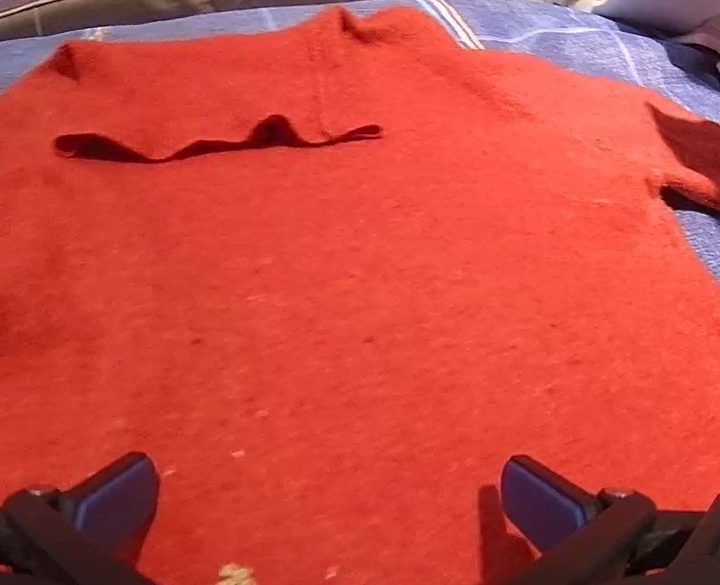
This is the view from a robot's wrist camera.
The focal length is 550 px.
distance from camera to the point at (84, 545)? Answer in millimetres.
69 mm

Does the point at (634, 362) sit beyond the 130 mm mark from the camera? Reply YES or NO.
YES

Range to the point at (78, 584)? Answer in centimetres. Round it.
6 cm

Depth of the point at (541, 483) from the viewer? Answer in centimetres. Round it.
12 cm

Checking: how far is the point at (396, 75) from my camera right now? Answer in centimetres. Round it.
33 cm

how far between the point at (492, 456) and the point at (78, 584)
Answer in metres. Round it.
0.14 m

